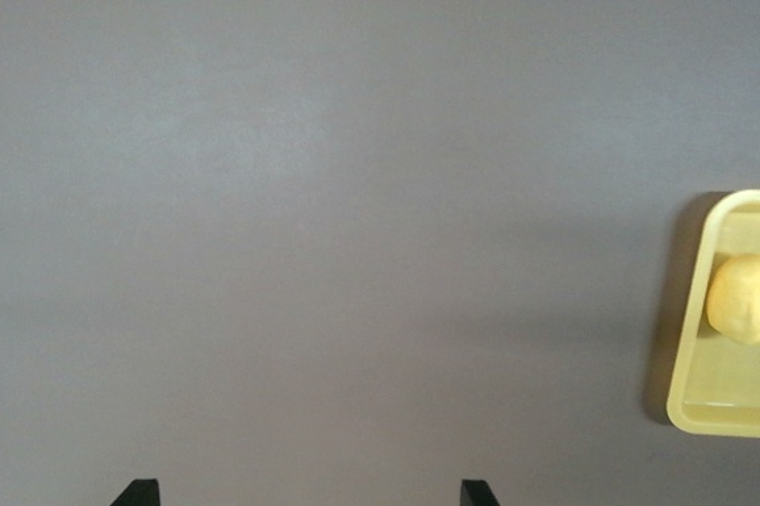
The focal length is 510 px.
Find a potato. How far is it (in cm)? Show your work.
Location: (736, 296)
Opposite edges: (732, 256), (732, 338)
Size in pixels = 338 - 256 = 82 px
Real size ≈ 8.2 cm
Depth = focal length · real size / size in pixels = 510 · 8.2 / 82 = 51.0 cm
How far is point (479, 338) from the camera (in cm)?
57.5
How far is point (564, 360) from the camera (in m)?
0.57
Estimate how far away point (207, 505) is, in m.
0.67
